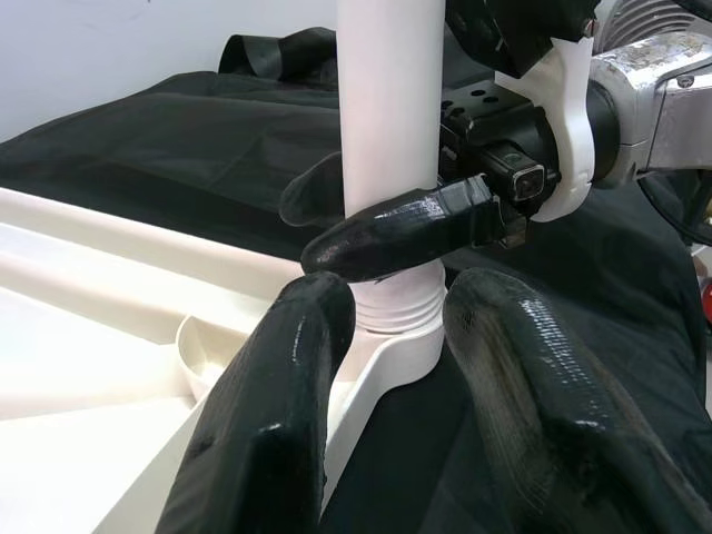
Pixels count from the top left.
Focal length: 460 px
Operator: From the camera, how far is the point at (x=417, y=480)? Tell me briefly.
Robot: The depth is 19.2 centimetres.
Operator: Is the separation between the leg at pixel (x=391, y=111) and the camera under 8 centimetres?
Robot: No
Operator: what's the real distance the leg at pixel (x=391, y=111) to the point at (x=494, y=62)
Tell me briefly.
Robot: Estimated: 4.0 centimetres.
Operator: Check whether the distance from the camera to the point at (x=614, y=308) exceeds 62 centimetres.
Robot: No
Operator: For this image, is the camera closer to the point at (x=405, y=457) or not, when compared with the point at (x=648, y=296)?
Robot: Yes
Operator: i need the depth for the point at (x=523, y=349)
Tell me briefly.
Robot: The point at (x=523, y=349) sits about 6.7 centimetres away.
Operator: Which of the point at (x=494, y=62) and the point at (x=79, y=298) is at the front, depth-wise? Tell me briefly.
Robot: It's the point at (x=494, y=62).
